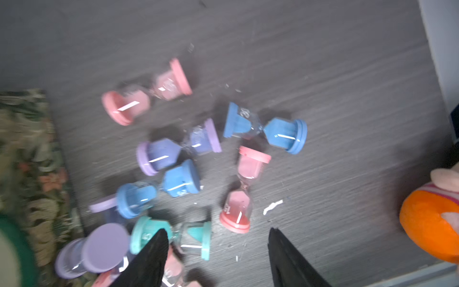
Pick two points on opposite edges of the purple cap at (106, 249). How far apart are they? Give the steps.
Actual size ≈ 4.3 cm
Opposite edges: (91, 233), (119, 263)
Size in the image = sqrt((119 - 91)^2 + (263 - 233)^2) = 41 px
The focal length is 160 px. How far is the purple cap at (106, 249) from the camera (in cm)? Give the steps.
Distance from the camera = focal length * actual size / size in the image = 160 * 4.3 / 41 = 16.8 cm
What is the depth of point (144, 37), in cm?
23.2
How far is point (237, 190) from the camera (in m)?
0.23
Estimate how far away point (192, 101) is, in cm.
23.5
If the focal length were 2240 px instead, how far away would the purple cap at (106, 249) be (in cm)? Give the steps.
Distance from the camera = focal length * actual size / size in the image = 2240 * 4.3 / 41 = 234.9 cm
